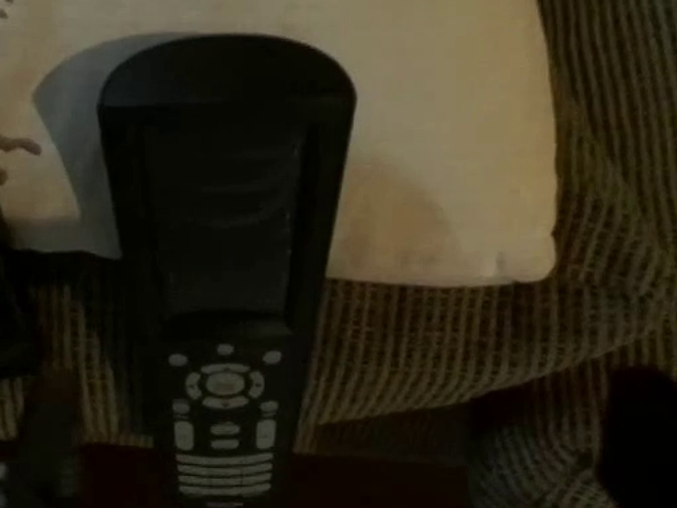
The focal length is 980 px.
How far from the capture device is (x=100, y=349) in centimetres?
33.6

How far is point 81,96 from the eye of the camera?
0.260 metres

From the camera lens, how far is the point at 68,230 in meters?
0.283

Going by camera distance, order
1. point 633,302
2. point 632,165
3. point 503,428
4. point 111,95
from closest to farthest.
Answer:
point 111,95, point 633,302, point 503,428, point 632,165

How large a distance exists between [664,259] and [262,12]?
6.27 inches

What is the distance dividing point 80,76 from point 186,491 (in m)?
0.184

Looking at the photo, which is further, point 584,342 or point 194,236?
point 584,342

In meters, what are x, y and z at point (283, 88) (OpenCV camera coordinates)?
(-0.013, -0.039, 0.231)

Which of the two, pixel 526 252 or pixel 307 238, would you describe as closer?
pixel 307 238

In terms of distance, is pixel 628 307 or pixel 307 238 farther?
pixel 628 307

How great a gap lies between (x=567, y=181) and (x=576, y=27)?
159mm

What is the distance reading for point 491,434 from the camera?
0.409 m

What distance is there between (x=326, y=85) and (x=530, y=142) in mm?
89

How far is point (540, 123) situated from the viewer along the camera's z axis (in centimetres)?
30.4

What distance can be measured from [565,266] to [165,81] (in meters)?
0.164

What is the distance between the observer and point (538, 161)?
0.303 metres

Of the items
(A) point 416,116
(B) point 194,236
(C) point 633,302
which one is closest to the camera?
(B) point 194,236

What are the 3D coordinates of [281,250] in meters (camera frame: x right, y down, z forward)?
(-0.016, -0.001, 0.271)

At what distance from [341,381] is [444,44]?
0.131 m

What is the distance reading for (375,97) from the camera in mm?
279

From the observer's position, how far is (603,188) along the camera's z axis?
0.347 metres

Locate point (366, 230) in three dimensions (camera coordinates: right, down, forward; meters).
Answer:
(0.007, -0.007, 0.290)

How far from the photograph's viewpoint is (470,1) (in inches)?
11.38
